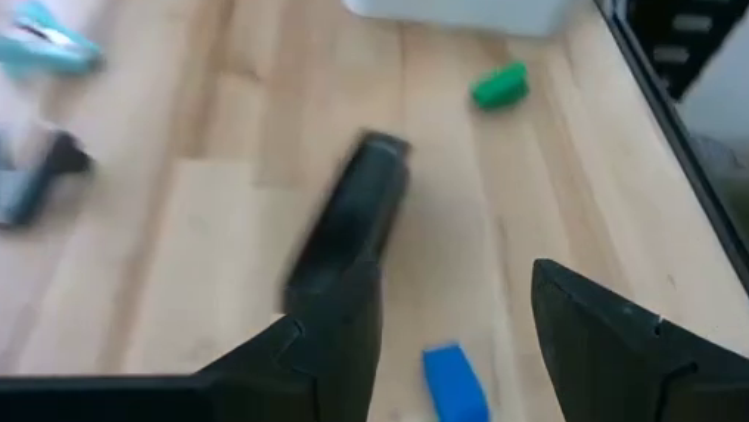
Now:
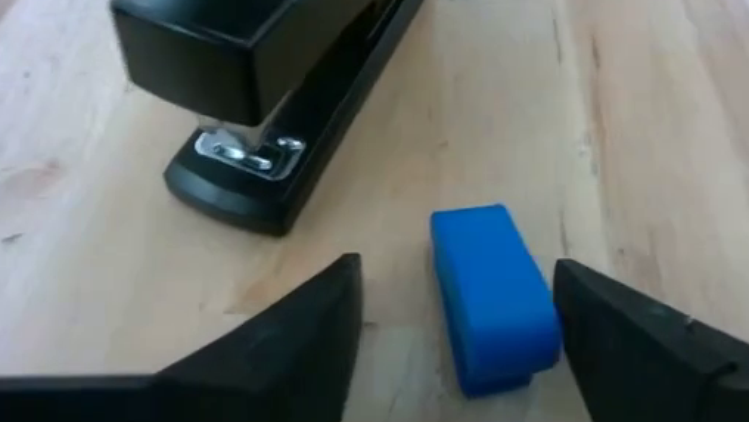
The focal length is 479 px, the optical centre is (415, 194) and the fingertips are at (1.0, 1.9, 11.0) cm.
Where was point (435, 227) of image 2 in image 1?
[425, 361]
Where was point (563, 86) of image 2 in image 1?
[486, 253]
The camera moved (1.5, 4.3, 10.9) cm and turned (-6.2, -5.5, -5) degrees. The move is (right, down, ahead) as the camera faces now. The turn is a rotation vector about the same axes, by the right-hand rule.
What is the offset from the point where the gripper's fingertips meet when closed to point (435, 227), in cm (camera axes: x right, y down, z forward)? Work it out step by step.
In image 1: (425, 361)
Lens distortion: small
Corrected for the turn = (425, 361) rotated by (6.2, 5.5, 5) degrees = (458, 308)
Shift in y = 308 − 227 = 81 px
Pixels from centre = 308 − 194 = 114 px
Depth = (focal length × move down − pixels from centre × move ahead) ÷ shift = (479 × 4.3 − 114 × 10.9) ÷ 81 = (2059.7 − 1242.6) ÷ 81 = 817.1 ÷ 81 = 10.1 cm
Right of the camera = (x − centre x) × depth ÷ focal length = (435 − 415) × 10.1 ÷ 479 = 0.4 cm
Down from the camera = (y − centre y) × depth ÷ focal length = (227 − 194) × 10.1 ÷ 479 = 0.7 cm
From the fingertips = (right, down, depth) − fingertips = (0.4, 0.7, 10.1) − (1.0, 1.9, 11.0) = (-0.6, -1.2, -0.9) cm
Between the fingers? maybe
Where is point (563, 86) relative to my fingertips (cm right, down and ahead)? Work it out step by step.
In image 1: (486, 253)
Lens distortion: small
Corrected for the turn = (486, 253) rotated by (6.2, 5.5, 5) degrees = (530, 210)
Shift in y = 210 − 86 = 124 px
Pixels from centre = 210 − 194 = 16 px
Depth = (focal length × move down − pixels from centre × move ahead) ÷ shift = (479 × 4.3 − 16 × 10.9) ÷ 124 = (2059.7 − 174.4) ÷ 124 = 1885.3 ÷ 124 = 15.2 cm
Right of the camera = (x − centre x) × depth ÷ focal length = (563 − 415) × 15.2 ÷ 479 = 4.7 cm
Down from the camera = (y − centre y) × depth ÷ focal length = (86 − 194) × 15.2 ÷ 479 = -3.4 cm
From the fingertips = (right, down, depth) − fingertips = (4.7, -3.4, 15.2) − (1.0, 1.9, 11.0) = (3.7, -5.3, 4.2) cm
Between the fingers? no
